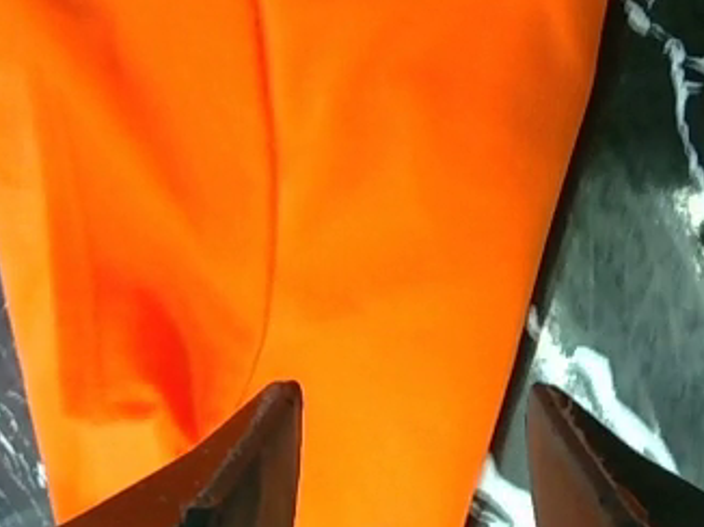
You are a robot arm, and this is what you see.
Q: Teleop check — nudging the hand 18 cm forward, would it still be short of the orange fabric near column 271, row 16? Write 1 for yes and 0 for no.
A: 0
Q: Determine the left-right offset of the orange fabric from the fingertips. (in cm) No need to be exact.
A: 3 left
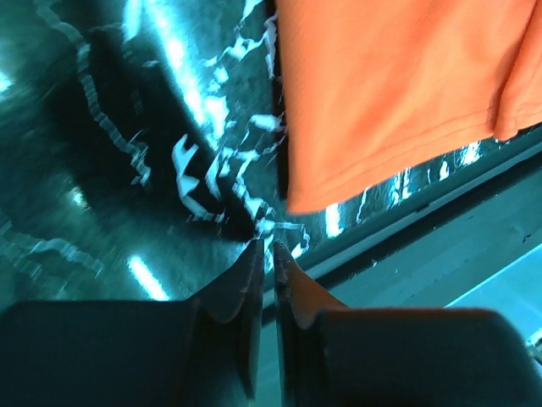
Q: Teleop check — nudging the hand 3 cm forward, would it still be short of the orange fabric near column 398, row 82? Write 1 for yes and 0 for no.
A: 1
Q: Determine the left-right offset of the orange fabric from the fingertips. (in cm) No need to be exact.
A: 5 right
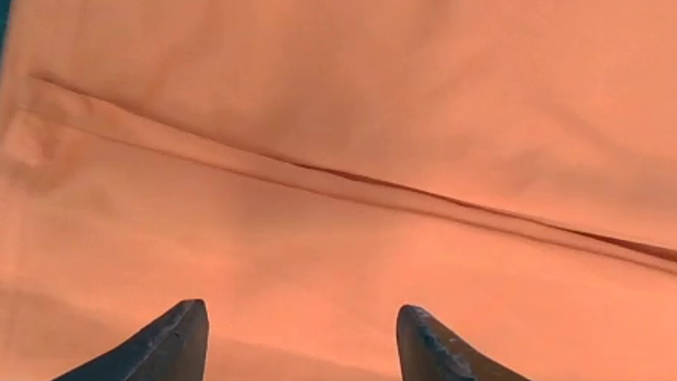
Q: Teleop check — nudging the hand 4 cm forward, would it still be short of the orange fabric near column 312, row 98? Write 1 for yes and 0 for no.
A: 1
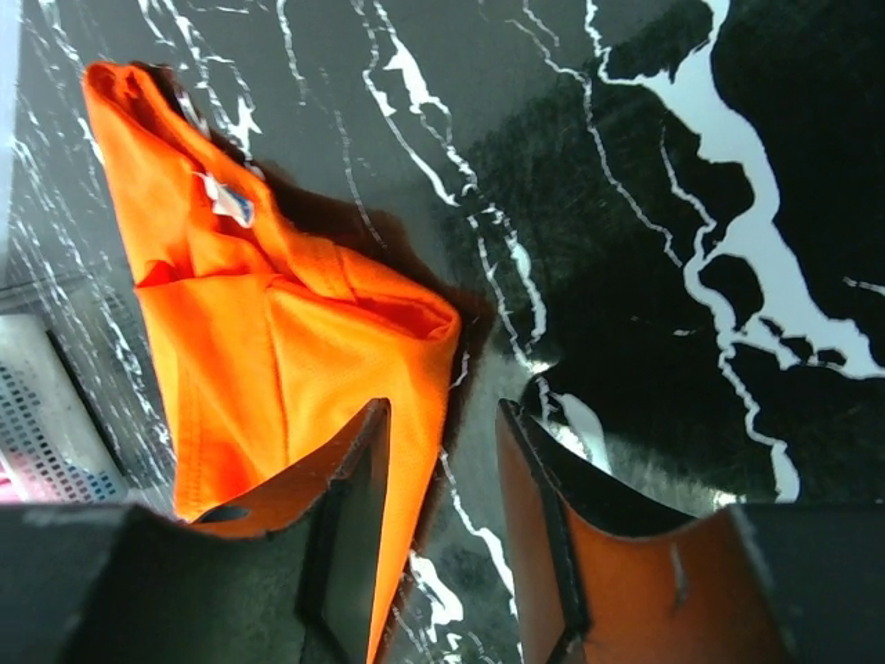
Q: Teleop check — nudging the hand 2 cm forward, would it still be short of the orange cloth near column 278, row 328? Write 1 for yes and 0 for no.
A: 1
